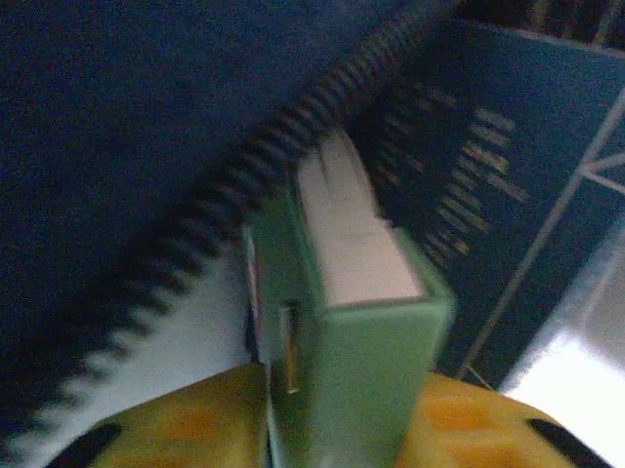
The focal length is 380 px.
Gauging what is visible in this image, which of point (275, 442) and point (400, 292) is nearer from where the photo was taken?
point (400, 292)

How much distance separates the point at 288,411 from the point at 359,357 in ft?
0.080

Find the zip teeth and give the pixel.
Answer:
(244, 185)

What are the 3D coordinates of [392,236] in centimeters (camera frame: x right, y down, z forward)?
(1.1, 0.0, 5.6)

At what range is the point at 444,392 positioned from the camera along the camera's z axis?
2.85 inches

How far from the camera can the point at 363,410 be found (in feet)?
0.184

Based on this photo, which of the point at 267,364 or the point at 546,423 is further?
the point at 267,364

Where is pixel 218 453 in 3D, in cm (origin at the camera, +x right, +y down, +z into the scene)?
(-1.4, 3.2, 5.5)

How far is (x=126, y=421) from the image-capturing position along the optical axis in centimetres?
6.4

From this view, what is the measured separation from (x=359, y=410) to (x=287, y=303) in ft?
0.065

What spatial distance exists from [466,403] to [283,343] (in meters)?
0.036

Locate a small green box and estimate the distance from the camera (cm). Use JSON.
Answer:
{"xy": [361, 322], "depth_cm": 4.7}

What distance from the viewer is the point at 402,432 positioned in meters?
0.061

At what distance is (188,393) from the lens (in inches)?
2.91

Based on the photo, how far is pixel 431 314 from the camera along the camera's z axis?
0.160ft

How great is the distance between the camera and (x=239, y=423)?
6.4 cm

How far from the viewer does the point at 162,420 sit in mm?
66

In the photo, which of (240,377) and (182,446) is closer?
(182,446)

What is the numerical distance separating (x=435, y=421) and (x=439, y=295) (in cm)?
3.6
